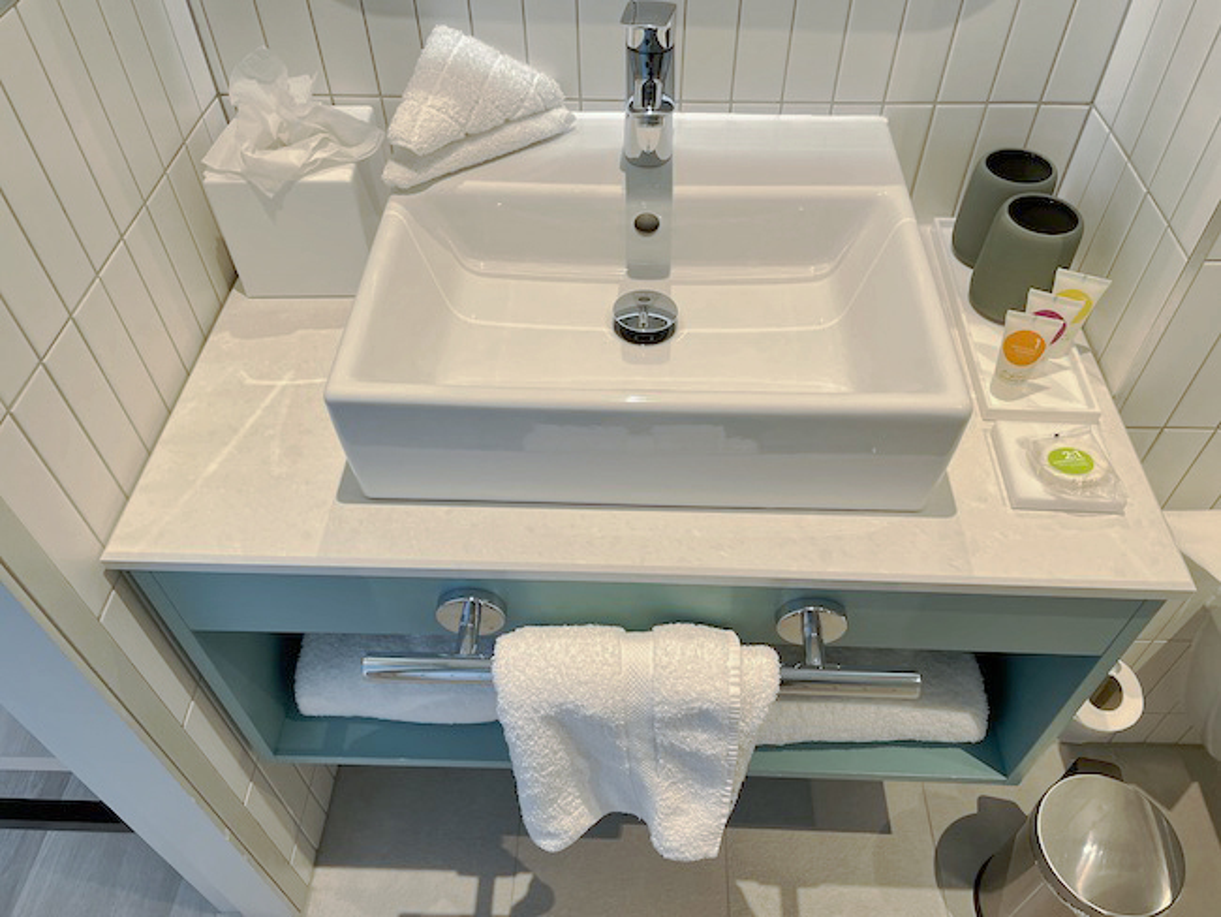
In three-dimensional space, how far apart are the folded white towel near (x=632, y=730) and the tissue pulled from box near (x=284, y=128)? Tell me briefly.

Straight line: 22.2 inches.

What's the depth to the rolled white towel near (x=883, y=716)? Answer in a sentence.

The depth is 47.2 inches.

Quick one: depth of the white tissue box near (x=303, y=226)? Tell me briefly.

Somewhere near 45.5 inches.

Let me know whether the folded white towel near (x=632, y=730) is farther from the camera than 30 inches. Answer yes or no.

Yes.

